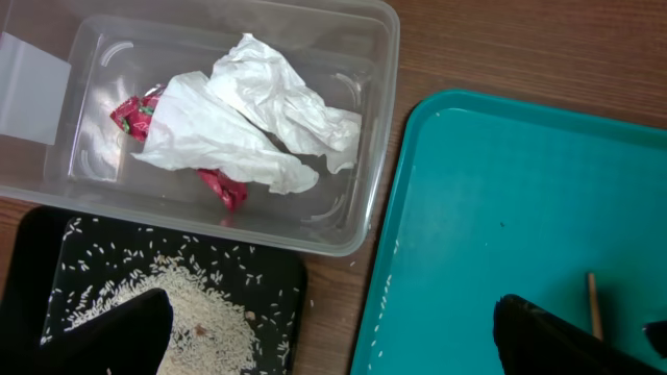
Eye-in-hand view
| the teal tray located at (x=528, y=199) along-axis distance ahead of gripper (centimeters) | 21.7 |
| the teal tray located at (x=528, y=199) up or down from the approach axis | down |
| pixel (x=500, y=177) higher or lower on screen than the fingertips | higher |
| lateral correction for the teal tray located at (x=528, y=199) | right |
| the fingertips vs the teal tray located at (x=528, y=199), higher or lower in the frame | lower |
